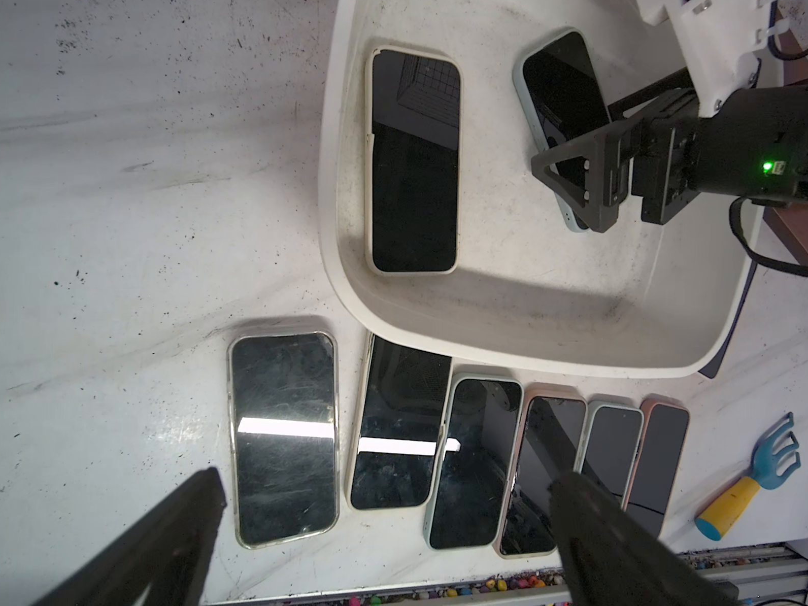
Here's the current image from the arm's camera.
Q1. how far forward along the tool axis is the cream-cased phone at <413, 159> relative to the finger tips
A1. Around 8.3in to go.

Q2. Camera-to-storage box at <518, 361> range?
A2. Around 8.6in.

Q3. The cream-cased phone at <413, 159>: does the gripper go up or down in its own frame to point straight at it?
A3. Move the gripper up.

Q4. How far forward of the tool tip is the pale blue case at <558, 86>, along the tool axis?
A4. Still 10.7in.

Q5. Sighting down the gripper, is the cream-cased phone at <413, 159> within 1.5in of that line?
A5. no

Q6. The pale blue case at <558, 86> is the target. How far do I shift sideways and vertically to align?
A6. Slide 5.6in to the right and 4.2in up.

